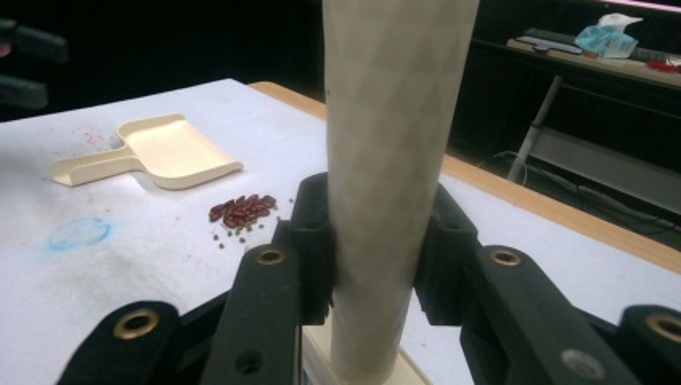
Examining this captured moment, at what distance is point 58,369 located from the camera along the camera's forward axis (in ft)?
0.753

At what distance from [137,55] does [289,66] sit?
714mm

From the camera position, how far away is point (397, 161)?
6.6 centimetres

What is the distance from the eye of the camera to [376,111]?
2.41 inches

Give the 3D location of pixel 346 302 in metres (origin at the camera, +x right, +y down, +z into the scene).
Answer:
(0.002, 0.029, 0.091)

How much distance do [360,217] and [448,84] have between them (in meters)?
0.032

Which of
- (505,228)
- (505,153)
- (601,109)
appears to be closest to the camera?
(505,228)

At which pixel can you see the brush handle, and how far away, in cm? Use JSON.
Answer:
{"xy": [394, 121], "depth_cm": 6.1}

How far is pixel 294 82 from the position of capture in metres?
1.769

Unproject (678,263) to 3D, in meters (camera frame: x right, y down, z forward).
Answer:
(0.405, 0.086, 0.415)

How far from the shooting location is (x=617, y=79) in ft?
3.100

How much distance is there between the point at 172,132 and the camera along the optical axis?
51.5 cm

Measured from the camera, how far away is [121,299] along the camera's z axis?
276mm

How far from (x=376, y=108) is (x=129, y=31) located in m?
1.341

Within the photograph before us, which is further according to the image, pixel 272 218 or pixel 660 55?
pixel 660 55

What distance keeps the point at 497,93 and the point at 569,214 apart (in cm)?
139.4

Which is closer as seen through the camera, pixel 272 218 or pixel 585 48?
pixel 272 218

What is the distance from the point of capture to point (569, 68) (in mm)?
986
